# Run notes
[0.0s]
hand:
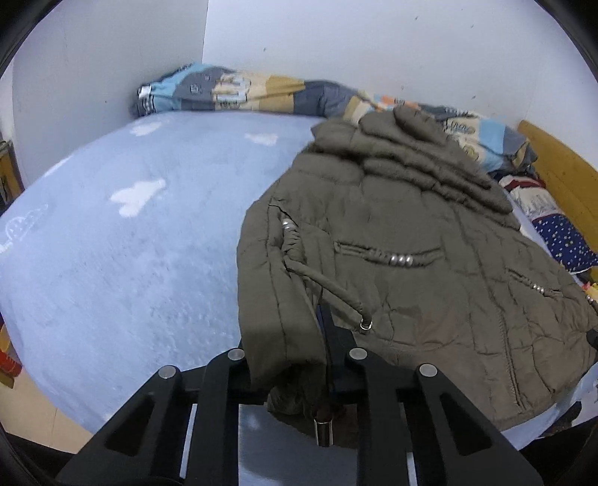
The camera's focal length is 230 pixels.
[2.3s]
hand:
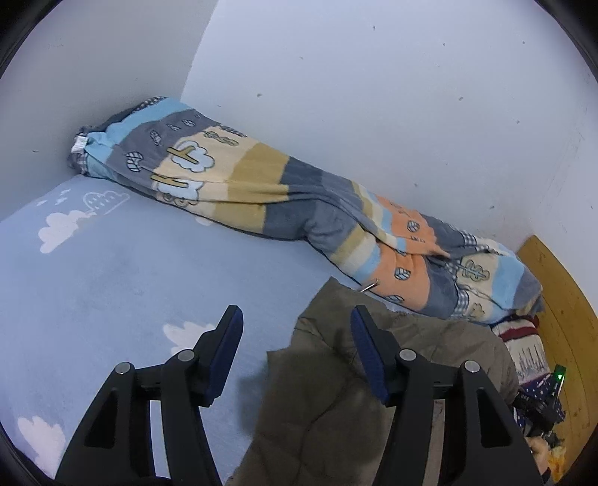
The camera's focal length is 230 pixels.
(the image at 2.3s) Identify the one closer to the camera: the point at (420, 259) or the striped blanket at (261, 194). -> When the point at (420, 259) and the striped blanket at (261, 194) are compared by distance to the camera, the closer is the striped blanket at (261, 194).
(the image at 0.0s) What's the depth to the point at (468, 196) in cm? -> The distance from the camera to the point at (468, 196) comes out to 32.0 cm.
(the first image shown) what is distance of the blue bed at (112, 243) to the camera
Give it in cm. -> The blue bed at (112, 243) has a depth from the camera of 20.5 cm.
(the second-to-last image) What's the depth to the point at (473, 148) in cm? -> The z-distance from the camera to the point at (473, 148) is 60.7 cm.
